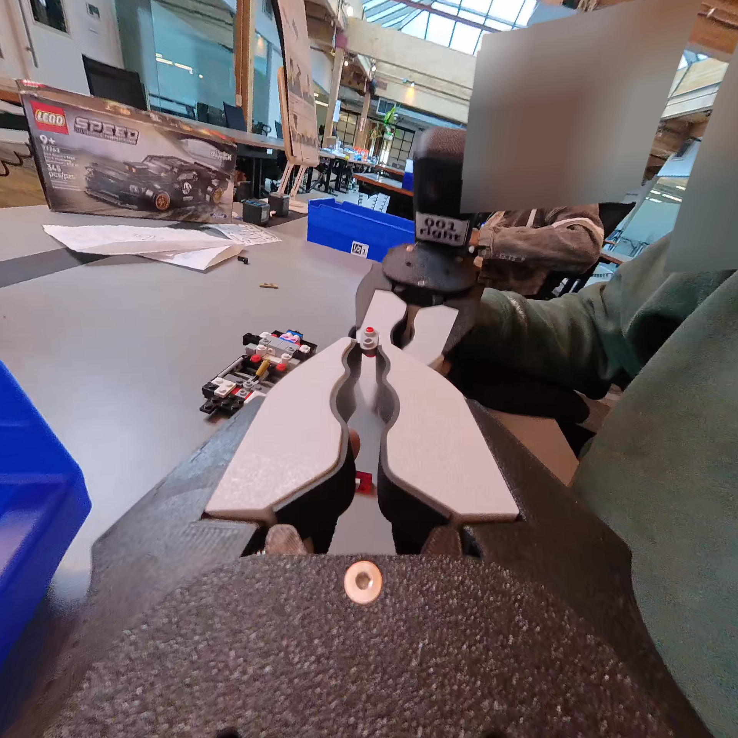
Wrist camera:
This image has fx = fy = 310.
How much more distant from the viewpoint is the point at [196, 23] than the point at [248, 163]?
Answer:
Around 806 mm deeper.
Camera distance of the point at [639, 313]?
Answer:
Estimated at 266 mm.
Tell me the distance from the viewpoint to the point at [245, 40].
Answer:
3930 mm or so.
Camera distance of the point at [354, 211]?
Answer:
It's 863 mm away.
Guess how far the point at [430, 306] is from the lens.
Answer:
Depth: 239 mm.
